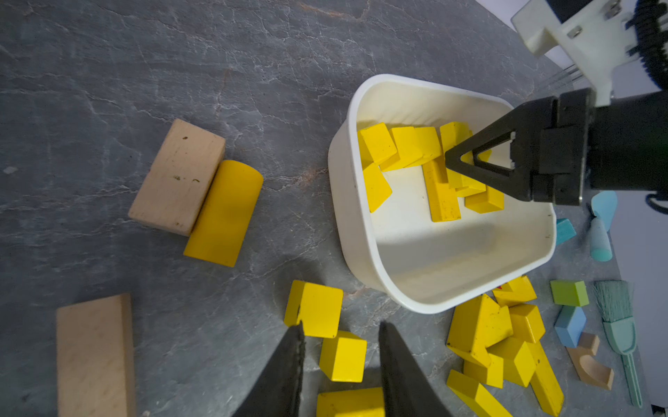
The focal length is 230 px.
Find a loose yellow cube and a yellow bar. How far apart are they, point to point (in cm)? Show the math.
Loose yellow cube: pixel (343, 356), depth ≈ 16.1 cm
Yellow bar: pixel (350, 403), depth ≈ 16.1 cm
Offset across the image ≈ 3.1 cm
Depth offset = 16.1 − 16.1 = 0.0 cm
Distance = √(offset across the image² + depth offset²) = √(3.1² + 0.0²) = 3.1 cm
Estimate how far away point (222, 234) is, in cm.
14.2
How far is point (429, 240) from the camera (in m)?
0.253
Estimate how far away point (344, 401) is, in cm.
16.2
